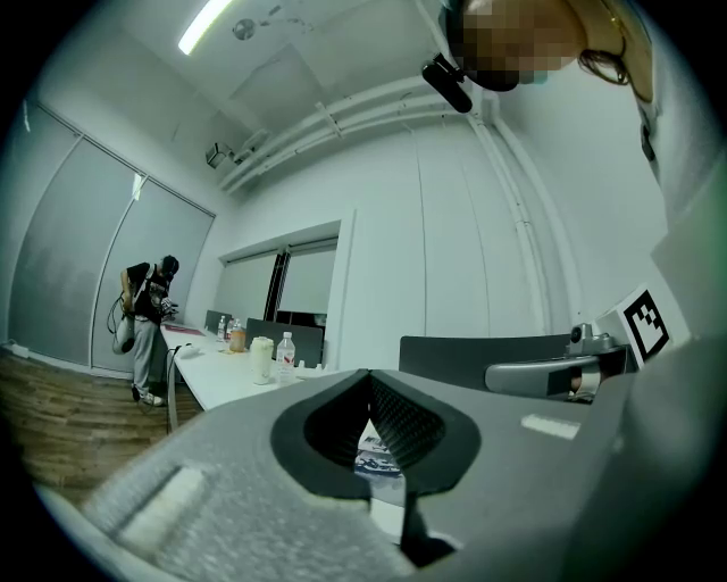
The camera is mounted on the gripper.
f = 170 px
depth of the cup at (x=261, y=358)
About 58.7 cm
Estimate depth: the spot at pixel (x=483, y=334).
About 68.6 cm
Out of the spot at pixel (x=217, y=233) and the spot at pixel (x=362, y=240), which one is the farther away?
The spot at pixel (x=217, y=233)
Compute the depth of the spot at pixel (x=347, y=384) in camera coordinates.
About 9.0 cm
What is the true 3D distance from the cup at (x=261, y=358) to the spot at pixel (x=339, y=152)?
About 192.3 cm
